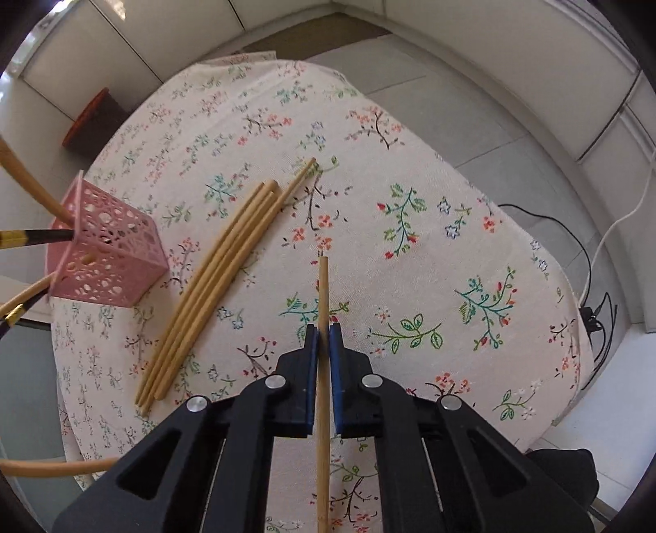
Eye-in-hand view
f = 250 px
Out of the surface at (445, 102) and the floral tablecloth at (410, 230), which one is the farther away? Don't guess: give 'null' if it isn't shown.
the surface at (445, 102)
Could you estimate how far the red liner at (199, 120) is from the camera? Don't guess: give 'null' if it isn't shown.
null
Do you have the holder in sight? Yes or no?
yes
Find a single bamboo chopstick and give the pixel. Don't guess: give 'null' if it isn't shown.
(323, 295)
